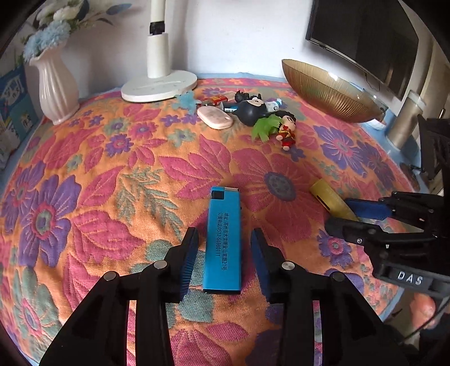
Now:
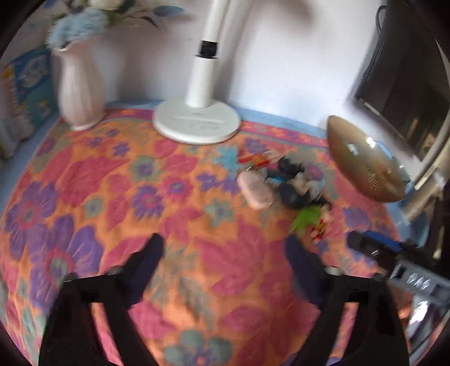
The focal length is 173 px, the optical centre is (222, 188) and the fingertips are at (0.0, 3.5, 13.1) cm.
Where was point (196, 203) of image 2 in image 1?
[159, 135]
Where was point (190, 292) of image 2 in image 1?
[156, 202]
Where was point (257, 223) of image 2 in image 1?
[219, 139]
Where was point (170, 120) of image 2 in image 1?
[135, 90]
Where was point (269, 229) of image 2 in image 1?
[232, 142]
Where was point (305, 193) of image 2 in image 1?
[259, 106]
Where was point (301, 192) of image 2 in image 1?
[255, 106]
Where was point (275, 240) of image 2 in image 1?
[239, 149]
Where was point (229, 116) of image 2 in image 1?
[187, 76]
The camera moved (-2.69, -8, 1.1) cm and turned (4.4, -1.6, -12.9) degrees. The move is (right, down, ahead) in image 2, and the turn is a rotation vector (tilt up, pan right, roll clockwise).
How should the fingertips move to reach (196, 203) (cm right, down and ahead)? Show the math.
Match in image 1: (159, 135)
Lens distortion: too large to triangulate
Depth ≈ 18.8 cm
Right of the camera = (x - centre x) × depth / focal length = (196 - 222) × 18.8 / 173 = -2.8 cm
Down from the camera = (y - centre y) × depth / focal length = (203 - 188) × 18.8 / 173 = 1.6 cm
From the fingertips = (right, down, depth) - fingertips = (-2.8, 1.6, 18.8) - (0.0, 3.5, 13.1) = (-2.8, -1.9, 5.7) cm
Between the fingers? no
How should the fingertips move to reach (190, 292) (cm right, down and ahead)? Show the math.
Match in image 1: (156, 202)
Lens distortion: too large to triangulate
Depth ≈ 12.8 cm
Right of the camera ≈ -2.8 cm
Down from the camera ≈ 9.0 cm
From the fingertips = (right, down, depth) - fingertips = (-2.8, 9.0, 12.8) - (0.0, 3.5, 13.1) = (-2.8, 5.5, -0.3) cm
Between the fingers? no
